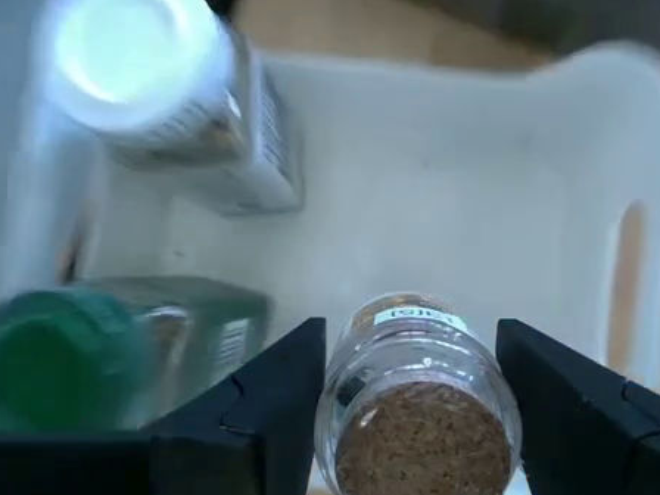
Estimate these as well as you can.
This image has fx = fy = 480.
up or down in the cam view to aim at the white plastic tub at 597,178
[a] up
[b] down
a
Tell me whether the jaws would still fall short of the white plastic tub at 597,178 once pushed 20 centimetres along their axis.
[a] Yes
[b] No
b
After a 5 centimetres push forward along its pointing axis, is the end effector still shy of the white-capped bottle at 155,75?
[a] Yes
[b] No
b
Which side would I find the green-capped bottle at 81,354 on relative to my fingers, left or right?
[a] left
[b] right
a
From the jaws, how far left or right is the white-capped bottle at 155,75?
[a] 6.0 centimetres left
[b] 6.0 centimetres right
a
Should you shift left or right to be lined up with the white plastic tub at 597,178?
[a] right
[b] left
a
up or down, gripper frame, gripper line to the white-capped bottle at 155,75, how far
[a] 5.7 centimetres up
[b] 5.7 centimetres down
a
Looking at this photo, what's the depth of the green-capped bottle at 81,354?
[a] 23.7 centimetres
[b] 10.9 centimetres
b
